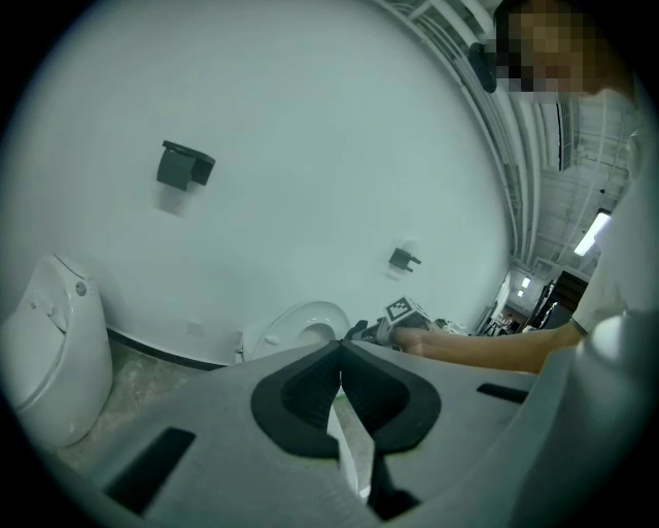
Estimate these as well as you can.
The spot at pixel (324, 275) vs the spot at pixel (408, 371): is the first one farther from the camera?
yep
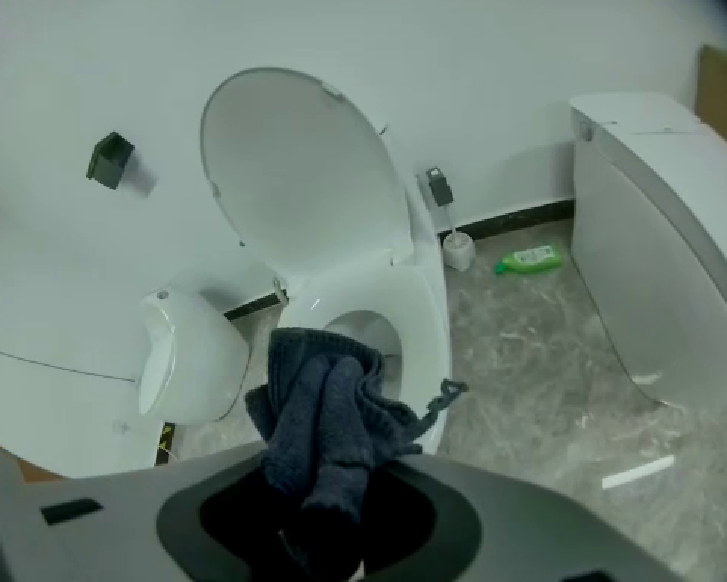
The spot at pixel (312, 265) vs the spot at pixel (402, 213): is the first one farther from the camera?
yep
